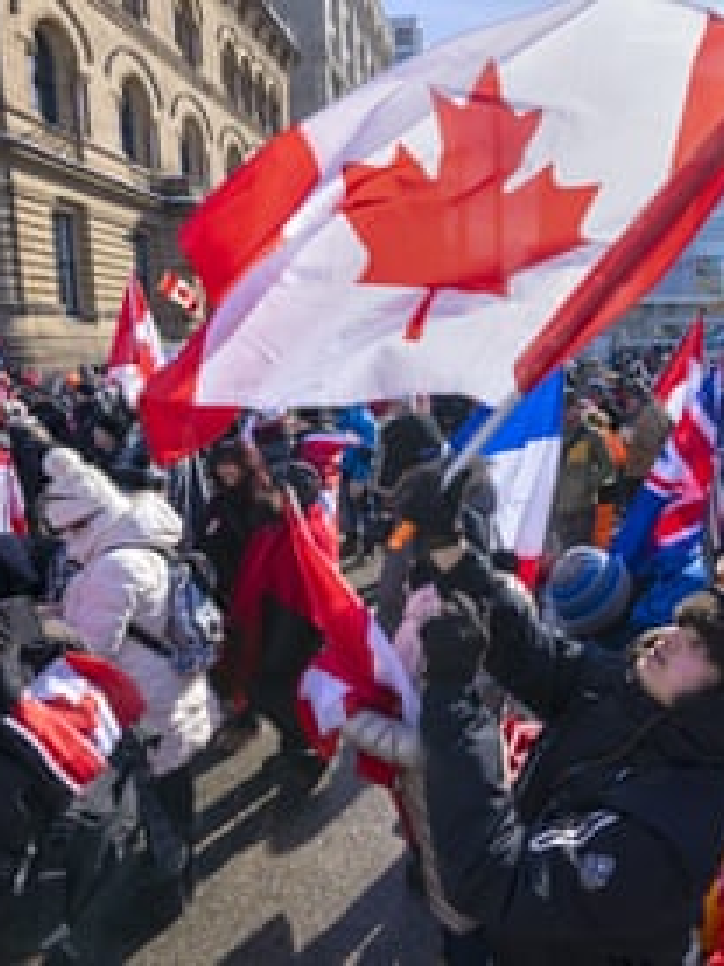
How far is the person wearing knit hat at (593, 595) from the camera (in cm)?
258.2
